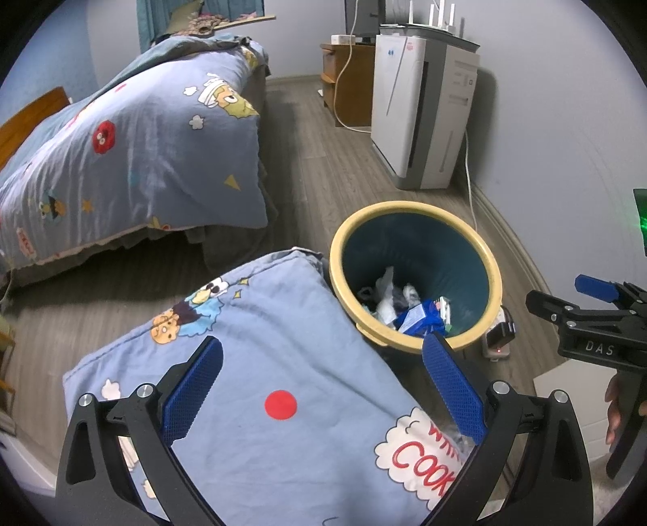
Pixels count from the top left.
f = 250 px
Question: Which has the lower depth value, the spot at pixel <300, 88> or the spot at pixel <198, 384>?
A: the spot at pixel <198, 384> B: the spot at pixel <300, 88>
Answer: A

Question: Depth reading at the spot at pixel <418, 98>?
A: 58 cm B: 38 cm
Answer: A

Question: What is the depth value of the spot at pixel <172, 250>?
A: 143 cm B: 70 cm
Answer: B

